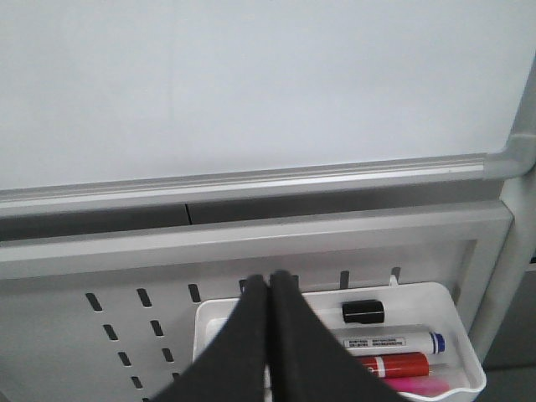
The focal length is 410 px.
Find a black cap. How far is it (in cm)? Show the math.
Location: (363, 311)
Edge pixels: (342, 311), (383, 311)
Apparent size = 383 - 342 = 41 px
Physical size ~ 3.3 cm
Distance = focal length * physical size / apparent size = 410 * 3.3 / 41 = 33.0 cm
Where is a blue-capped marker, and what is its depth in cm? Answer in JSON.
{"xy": [394, 342], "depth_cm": 32.3}
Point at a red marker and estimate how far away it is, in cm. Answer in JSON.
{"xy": [399, 366], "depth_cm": 31.3}
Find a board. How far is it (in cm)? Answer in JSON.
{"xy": [252, 85], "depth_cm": 24.6}
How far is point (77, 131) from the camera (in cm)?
25.6
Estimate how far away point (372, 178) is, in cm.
27.2
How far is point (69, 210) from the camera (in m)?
0.281
